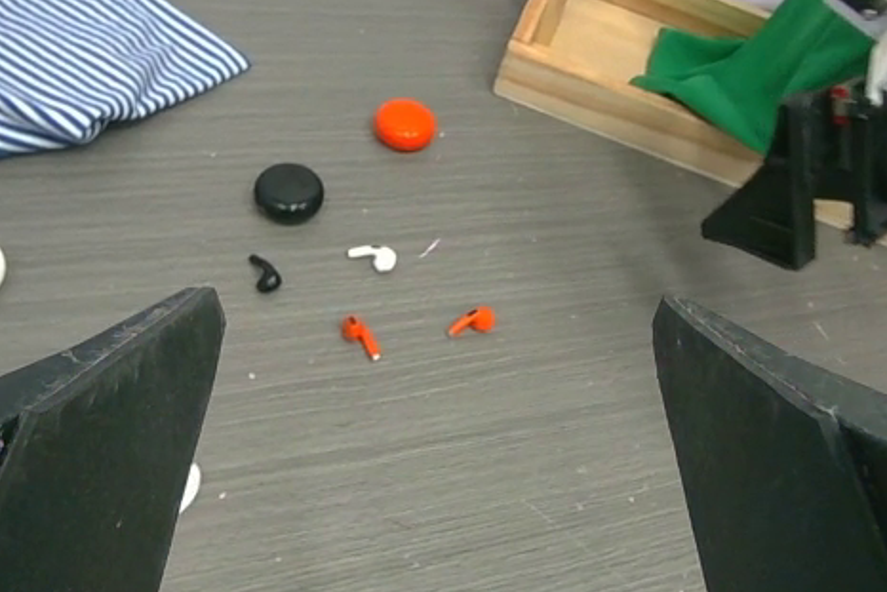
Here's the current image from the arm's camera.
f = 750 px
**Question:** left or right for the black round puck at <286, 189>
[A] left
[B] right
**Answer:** A

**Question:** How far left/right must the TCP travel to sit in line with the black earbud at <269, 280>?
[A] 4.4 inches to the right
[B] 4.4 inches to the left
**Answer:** B

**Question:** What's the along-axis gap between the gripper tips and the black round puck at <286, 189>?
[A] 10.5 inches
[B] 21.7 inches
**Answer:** A

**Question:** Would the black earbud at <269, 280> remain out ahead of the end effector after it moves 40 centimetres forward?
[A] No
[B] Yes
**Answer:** A

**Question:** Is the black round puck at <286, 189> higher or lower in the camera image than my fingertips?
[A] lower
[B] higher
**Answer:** B

